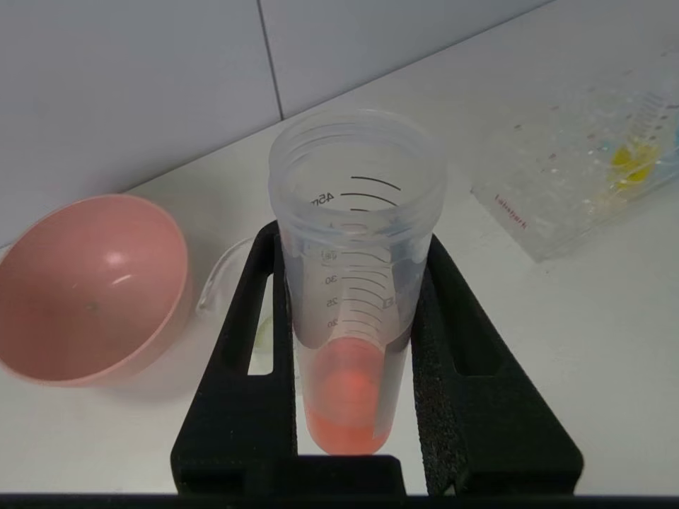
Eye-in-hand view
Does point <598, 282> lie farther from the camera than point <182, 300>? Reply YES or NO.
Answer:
YES.
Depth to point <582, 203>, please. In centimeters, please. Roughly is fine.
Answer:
Close to 40 centimeters.
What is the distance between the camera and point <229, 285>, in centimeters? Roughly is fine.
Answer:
39 centimeters, roughly.
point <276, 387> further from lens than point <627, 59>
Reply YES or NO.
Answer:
NO.
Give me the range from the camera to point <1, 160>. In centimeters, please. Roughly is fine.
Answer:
Approximately 35 centimeters.
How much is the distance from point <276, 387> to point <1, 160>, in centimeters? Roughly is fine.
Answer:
approx 39 centimeters
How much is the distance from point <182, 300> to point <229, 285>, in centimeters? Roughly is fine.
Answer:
Best guess: 8 centimeters.
